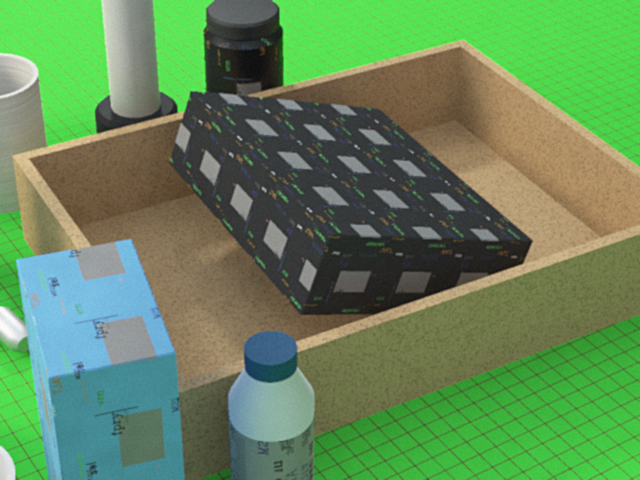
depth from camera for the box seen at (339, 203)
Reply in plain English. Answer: The distance from the camera to the box seen at (339, 203) is 91.6 cm.
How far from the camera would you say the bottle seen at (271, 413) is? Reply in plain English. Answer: The camera's distance to the bottle seen at (271, 413) comes out to 77.4 cm.
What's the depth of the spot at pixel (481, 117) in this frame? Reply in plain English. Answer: The spot at pixel (481, 117) lies at roughly 117.5 cm from the camera.
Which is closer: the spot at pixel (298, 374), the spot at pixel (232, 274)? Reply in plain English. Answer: Between the spot at pixel (298, 374) and the spot at pixel (232, 274), the one more in the foreground is the spot at pixel (298, 374).
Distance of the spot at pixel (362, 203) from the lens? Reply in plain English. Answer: The distance from the camera to the spot at pixel (362, 203) is 92.8 cm.
